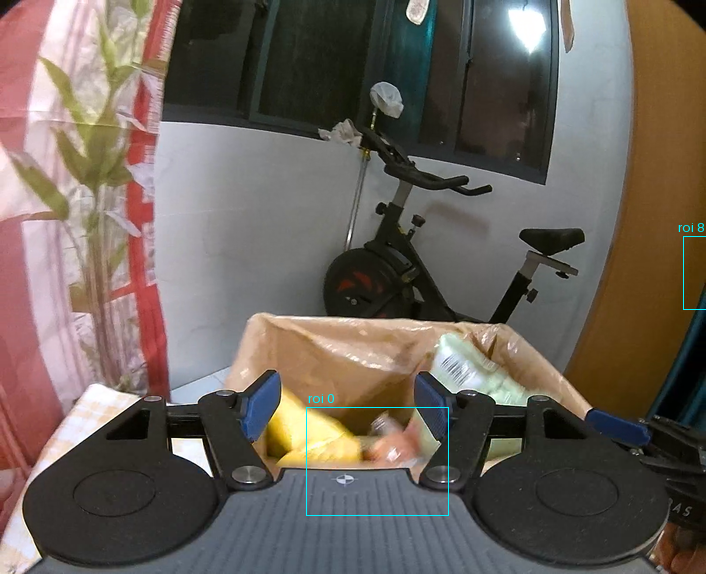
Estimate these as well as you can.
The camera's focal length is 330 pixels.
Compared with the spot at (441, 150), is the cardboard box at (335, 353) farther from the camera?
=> no
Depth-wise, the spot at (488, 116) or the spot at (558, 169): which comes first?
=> the spot at (558, 169)
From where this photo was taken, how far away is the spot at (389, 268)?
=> 52.5 in
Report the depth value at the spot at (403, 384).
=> 14.2 in
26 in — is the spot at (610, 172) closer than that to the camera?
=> no
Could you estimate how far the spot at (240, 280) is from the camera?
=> 50.0 in
